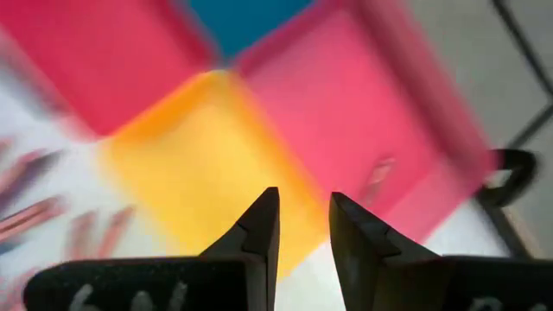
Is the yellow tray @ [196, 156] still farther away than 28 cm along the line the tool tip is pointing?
Nope

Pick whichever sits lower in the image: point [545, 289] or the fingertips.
Point [545, 289]

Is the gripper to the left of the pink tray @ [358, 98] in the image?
Yep

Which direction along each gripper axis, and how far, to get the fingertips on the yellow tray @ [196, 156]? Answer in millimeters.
101 mm left; 51 mm down; 187 mm forward

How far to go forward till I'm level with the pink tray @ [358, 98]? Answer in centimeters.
24.5 cm

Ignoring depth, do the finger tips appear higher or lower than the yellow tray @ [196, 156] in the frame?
Lower

